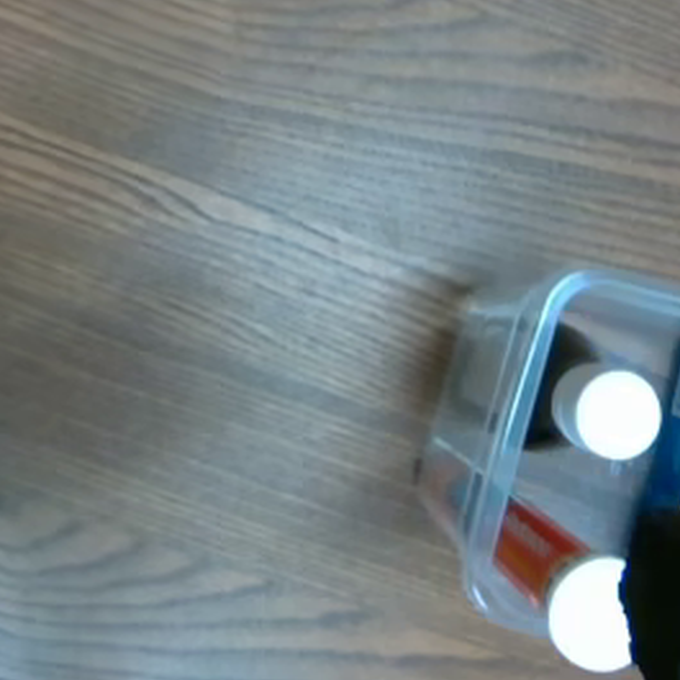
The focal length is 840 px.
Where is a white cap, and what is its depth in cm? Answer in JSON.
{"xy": [606, 401], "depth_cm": 27.6}
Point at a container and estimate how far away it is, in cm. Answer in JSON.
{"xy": [612, 319], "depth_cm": 39.8}
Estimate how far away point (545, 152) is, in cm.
39.5
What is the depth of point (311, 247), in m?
0.385
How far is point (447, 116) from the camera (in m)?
0.391
